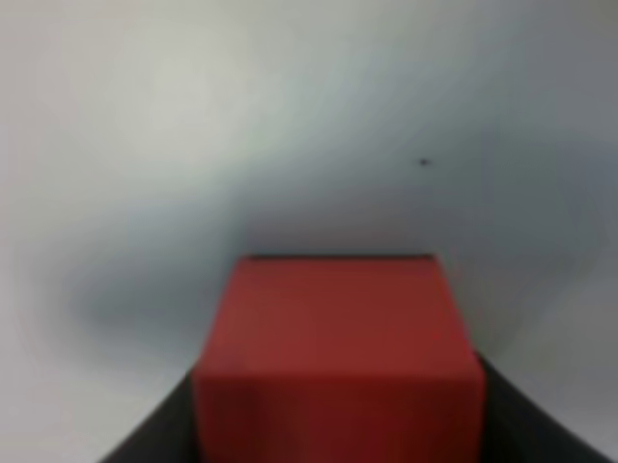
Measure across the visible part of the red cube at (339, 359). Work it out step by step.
Real size ≈ 4.6 cm
Endpoints: (199, 359), (477, 359)
Size in the image = 477 - 199 = 278 px
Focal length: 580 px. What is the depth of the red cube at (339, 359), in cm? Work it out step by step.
Depth = focal length × real size / size in the image = 580 × 4.6 / 278 = 9.6 cm
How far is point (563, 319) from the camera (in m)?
0.121
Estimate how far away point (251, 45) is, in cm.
10.6
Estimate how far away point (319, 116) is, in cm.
11.0
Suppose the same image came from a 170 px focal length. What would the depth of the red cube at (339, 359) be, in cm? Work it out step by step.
Depth = focal length × real size / size in the image = 170 × 4.6 / 278 = 2.8 cm
